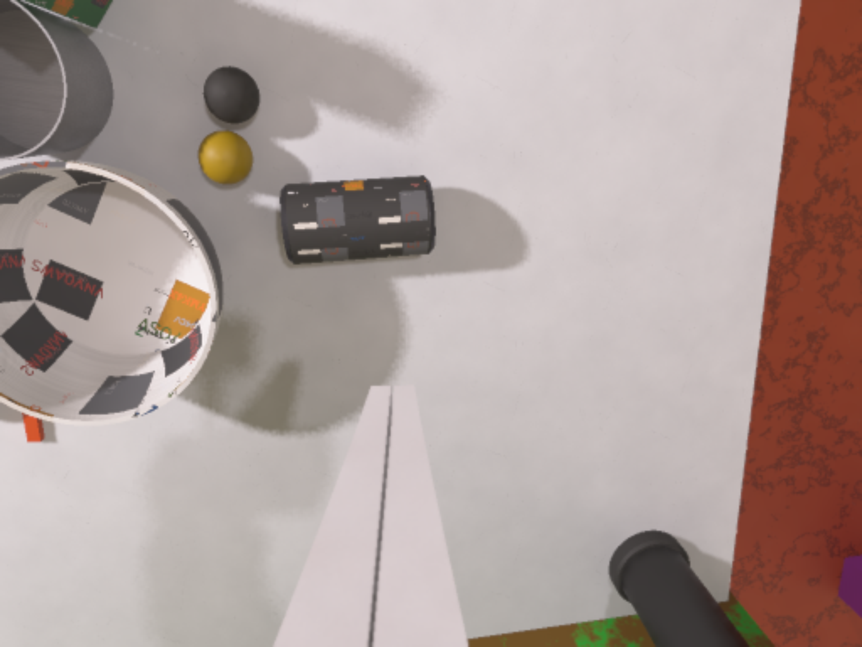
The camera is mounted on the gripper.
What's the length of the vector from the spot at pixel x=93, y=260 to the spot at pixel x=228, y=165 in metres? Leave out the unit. 0.152
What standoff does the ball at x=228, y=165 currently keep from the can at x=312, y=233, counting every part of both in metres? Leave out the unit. 0.029
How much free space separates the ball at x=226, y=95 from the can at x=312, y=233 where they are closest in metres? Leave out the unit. 0.057
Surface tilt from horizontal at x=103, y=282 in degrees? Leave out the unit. 0
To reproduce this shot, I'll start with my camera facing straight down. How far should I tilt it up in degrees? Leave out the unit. 19
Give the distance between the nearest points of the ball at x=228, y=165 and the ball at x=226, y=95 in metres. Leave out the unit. 0.006
